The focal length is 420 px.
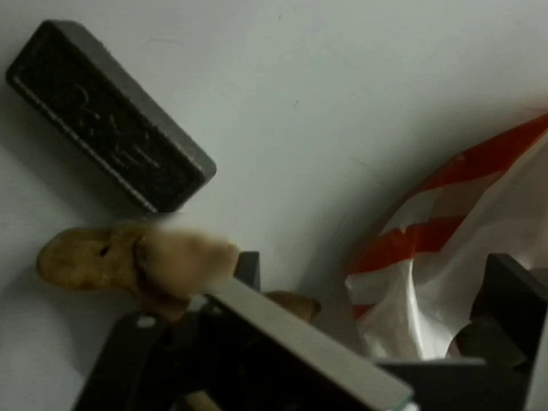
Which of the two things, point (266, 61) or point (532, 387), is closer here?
point (532, 387)

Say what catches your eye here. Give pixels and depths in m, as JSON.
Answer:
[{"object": "horse", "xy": [91, 259], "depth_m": 0.266}]

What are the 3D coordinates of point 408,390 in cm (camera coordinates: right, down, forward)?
(2.4, 3.3, 7.3)

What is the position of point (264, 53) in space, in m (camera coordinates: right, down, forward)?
(-0.006, -0.093, 0.257)

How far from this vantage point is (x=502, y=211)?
21.9 centimetres

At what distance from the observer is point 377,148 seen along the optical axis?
0.269 m

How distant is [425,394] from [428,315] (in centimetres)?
17.7

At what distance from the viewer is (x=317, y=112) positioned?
265 mm

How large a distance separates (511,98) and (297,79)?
0.132 metres

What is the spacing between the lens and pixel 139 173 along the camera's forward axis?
10.25 inches

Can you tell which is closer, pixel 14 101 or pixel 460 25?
pixel 460 25

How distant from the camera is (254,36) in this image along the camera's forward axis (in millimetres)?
255

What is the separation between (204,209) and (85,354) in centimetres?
17.0

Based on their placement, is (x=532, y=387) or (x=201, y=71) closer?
(x=532, y=387)

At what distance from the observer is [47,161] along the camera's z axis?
298 mm

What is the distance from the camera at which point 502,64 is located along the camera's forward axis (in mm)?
246

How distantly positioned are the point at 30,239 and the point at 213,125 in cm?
16.8

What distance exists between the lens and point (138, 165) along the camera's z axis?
25.9 cm
